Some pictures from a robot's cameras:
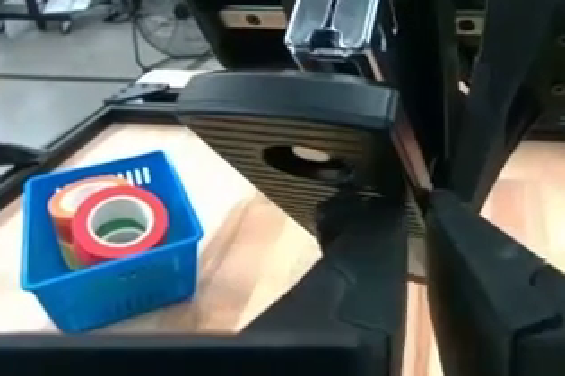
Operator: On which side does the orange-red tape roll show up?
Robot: left
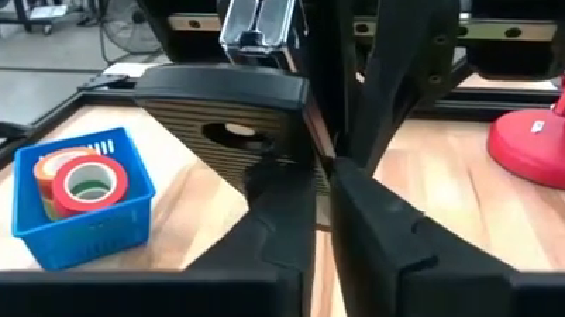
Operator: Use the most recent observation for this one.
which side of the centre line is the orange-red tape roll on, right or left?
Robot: left
